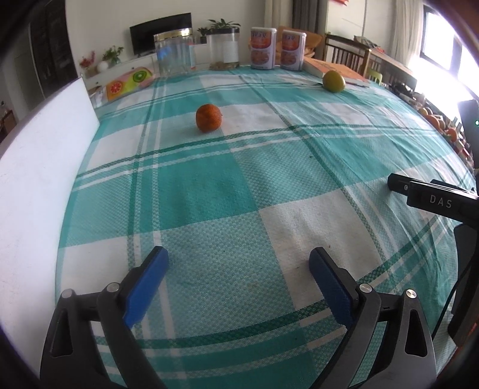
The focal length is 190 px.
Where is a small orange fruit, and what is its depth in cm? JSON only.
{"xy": [208, 118], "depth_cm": 18.0}
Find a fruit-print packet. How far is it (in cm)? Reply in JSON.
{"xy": [127, 82], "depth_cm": 30.0}
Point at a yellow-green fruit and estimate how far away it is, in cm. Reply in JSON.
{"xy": [333, 81], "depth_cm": 28.8}
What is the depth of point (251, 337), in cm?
8.3
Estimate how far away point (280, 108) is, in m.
0.238
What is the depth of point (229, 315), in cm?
9.2
